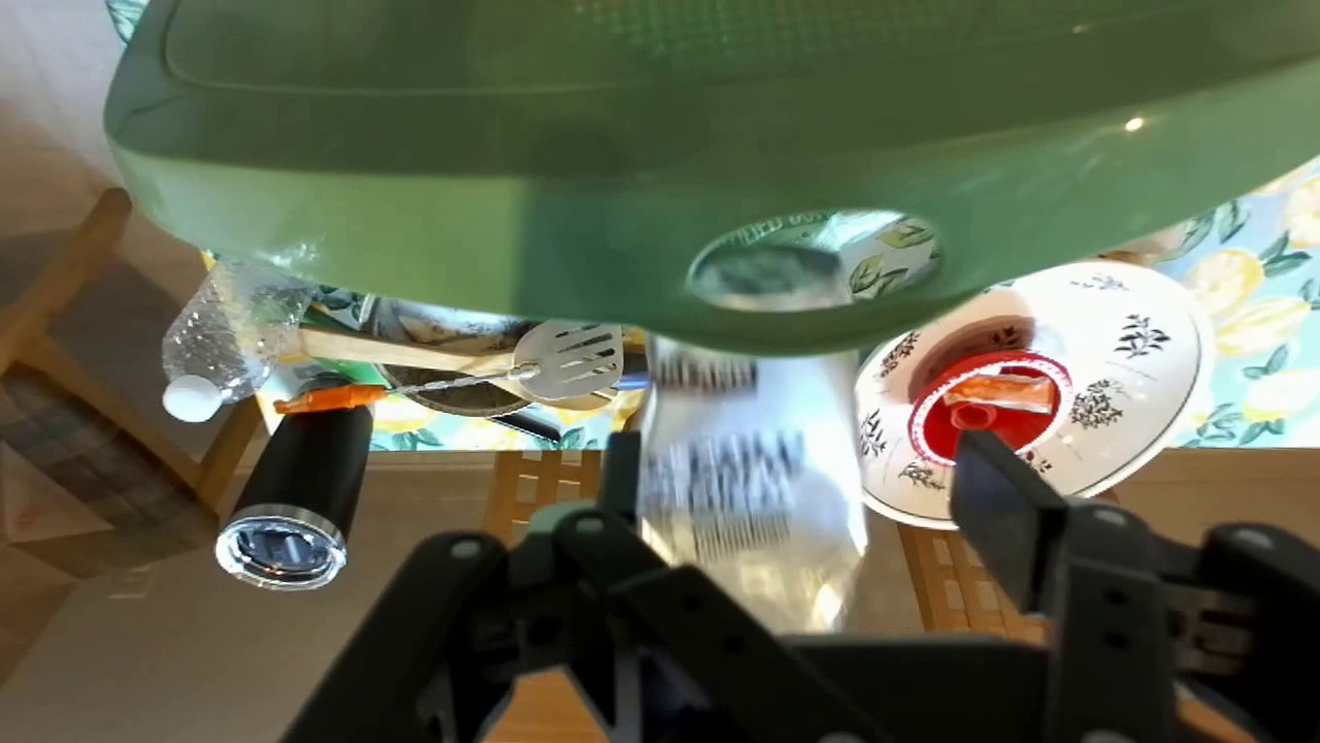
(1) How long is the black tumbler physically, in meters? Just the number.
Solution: 0.146
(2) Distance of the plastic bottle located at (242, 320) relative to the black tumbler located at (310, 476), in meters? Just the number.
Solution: 0.156
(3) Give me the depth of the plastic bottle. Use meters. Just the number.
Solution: 0.504
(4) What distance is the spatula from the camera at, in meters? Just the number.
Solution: 0.605
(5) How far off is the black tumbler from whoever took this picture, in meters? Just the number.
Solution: 0.606
